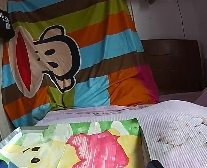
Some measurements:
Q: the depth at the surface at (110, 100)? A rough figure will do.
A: 119 cm
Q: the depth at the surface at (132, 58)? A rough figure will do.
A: 142 cm
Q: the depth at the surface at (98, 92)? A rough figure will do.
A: 124 cm
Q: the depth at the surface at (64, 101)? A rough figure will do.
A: 127 cm
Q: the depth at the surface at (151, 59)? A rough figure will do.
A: 154 cm
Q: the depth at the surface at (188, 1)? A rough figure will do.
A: 150 cm
